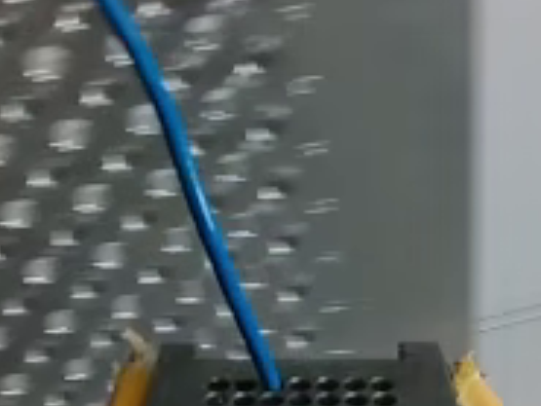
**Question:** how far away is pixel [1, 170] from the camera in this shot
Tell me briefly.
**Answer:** 23.1 centimetres.

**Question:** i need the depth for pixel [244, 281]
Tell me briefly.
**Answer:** Roughly 26.9 centimetres.

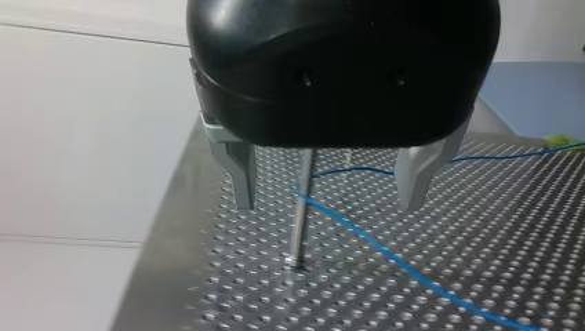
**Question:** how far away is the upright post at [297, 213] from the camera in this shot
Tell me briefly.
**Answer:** 34.6 centimetres.

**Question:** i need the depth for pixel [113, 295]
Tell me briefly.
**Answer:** Roughly 124.1 centimetres.

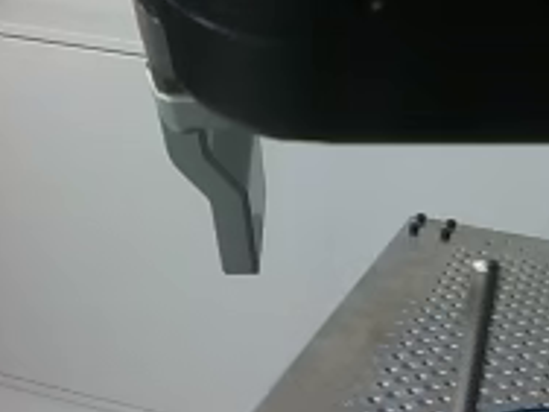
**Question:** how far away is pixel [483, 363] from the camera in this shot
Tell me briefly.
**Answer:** 36.3 centimetres.

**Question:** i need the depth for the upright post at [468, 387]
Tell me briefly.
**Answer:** Roughly 36.7 centimetres.

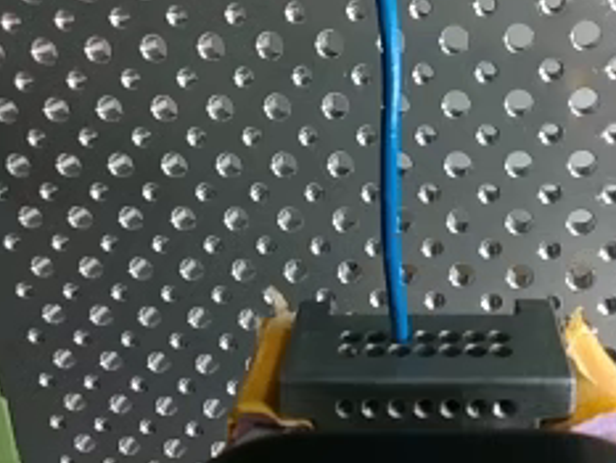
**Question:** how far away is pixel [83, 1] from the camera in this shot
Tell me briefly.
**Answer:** 27.4 centimetres.

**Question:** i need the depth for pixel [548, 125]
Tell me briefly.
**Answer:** Roughly 24.6 centimetres.

